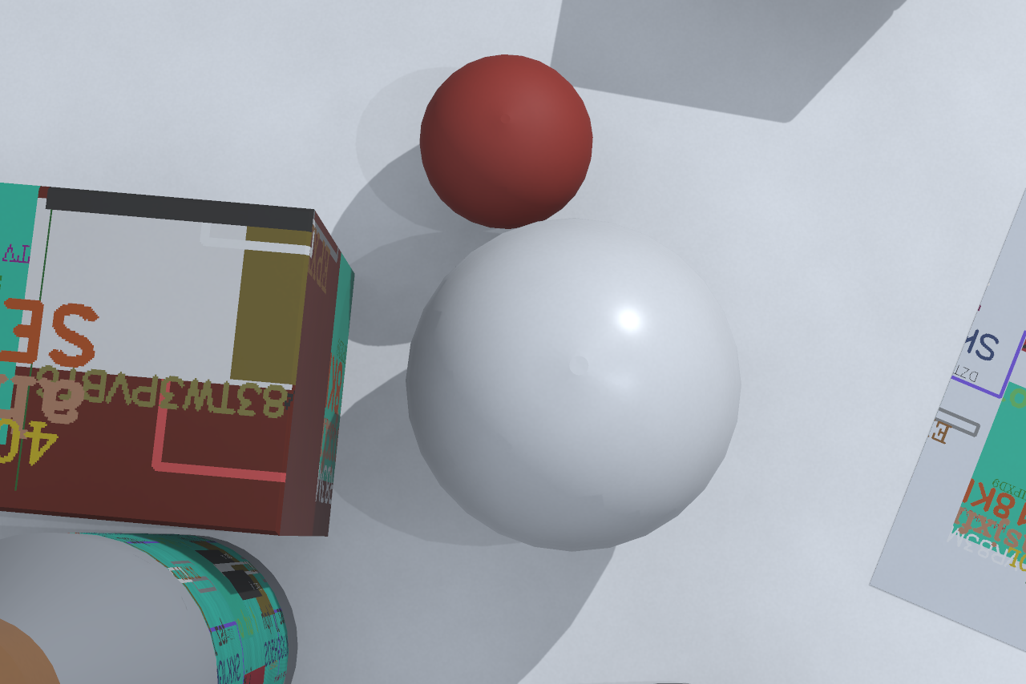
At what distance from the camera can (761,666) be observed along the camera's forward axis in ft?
1.167

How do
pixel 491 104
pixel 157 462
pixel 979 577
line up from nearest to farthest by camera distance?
pixel 157 462, pixel 491 104, pixel 979 577

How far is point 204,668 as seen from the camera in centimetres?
25.3

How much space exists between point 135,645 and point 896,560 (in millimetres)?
193

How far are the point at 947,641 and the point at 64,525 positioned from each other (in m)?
0.209

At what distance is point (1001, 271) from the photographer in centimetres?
36.7

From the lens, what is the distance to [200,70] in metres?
0.375

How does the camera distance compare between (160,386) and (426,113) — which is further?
(426,113)

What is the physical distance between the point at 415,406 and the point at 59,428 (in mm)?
71

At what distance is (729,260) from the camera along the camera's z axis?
36.8cm

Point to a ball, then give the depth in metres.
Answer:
(506,142), 0.332 metres

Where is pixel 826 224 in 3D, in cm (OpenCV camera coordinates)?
(7.6, -2.8, 36.9)

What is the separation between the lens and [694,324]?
30.4 cm

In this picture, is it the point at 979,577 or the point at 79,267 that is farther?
the point at 979,577

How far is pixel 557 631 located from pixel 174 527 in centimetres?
9.4

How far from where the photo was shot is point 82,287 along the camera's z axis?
0.960 ft

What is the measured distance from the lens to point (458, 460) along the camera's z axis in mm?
306

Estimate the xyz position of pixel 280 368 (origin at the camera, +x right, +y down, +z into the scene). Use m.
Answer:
(-0.044, 0.005, 0.290)
